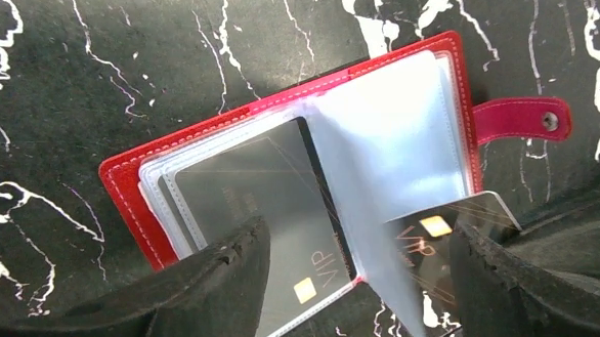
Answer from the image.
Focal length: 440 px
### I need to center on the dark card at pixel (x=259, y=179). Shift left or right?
left

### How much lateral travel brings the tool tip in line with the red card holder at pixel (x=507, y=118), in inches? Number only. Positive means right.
+3.0

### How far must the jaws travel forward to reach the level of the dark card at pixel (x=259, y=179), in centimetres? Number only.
2.6

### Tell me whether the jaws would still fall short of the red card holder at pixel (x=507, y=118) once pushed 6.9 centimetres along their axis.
yes

